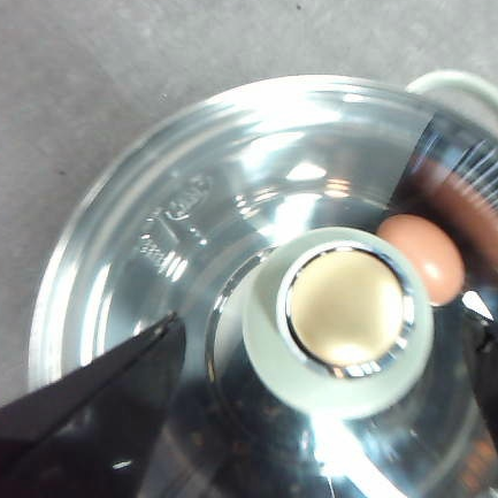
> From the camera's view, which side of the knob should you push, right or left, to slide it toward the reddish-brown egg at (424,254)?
left
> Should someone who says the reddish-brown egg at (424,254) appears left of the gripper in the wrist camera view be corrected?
yes
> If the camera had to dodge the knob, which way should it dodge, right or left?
left
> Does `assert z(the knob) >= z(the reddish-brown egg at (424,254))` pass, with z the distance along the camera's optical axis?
no
